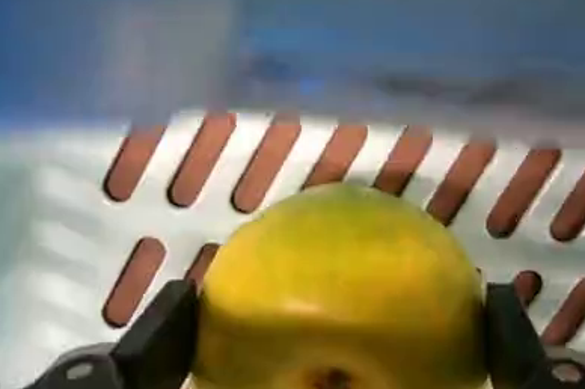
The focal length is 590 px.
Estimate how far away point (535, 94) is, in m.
0.192
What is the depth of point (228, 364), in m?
0.130
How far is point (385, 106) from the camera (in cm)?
19.3
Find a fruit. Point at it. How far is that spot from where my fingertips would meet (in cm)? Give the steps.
Where the fingertips would meet: pixel (344, 299), depth ~ 15.6 cm
Fruit: pixel (339, 330), depth ~ 12.4 cm
Ahead = object depth - fingertip depth = 12.4 - 15.6 = -3.2 cm
Right of the fingertips ~ 0.1 cm
Down from the fingertips ~ -0.4 cm
Total distance = sqrt(ahead**2 + right**2 + down**2) = sqrt((-3.2)**2 + 0.1**2 + (-0.4)**2) = 3.2 cm
